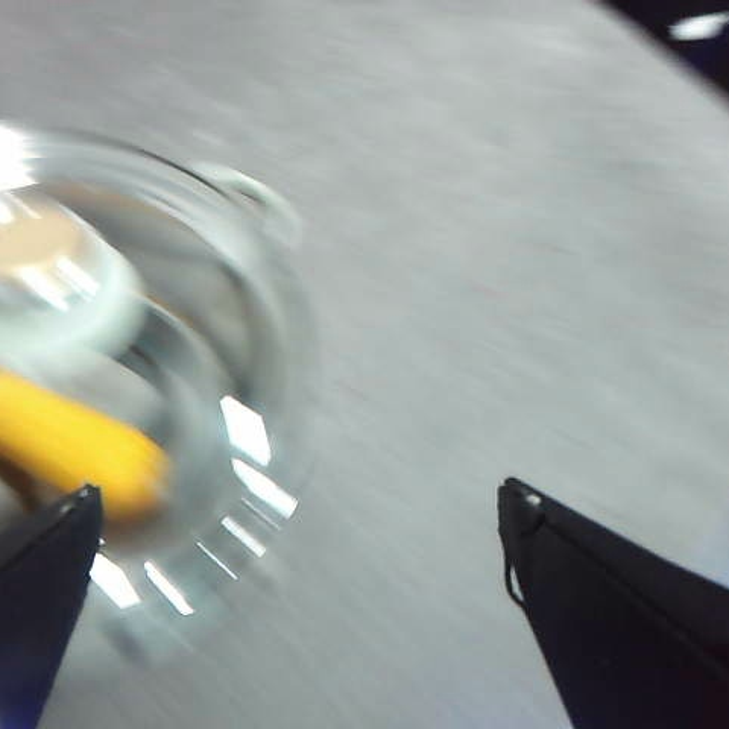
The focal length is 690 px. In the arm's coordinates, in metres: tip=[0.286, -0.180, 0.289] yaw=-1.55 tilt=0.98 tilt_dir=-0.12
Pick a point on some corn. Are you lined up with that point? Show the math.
Corn: pixel (40, 435)
Where the gripper would land, going straight down: (194, 719)
Error right in the picture ≈ -0.087 m
Error up in the picture ≈ 0.104 m
Picture right, in the arm's axes = (cos(yaw), sin(yaw)) = (cos(-1.55), sin(-1.55)) = (0.021, -1.000)
Picture up, in the arm's axes = (-sin(yaw), cos(yaw)) = (1.000, 0.021)
Move = error right * picture right + error up * picture up = -0.087 * (0.021, -1.000) + 0.104 * (1.000, 0.021) = (0.102, 0.089) m
Target = tip + move = (0.286, -0.180) + (0.102, 0.089) = (0.388, -0.091) m
Length of the move = sqrt(0.102^2 + 0.089^2) = 0.135 m
Lined up (within 0.02 m)? 0.135 >= 0.02, so no
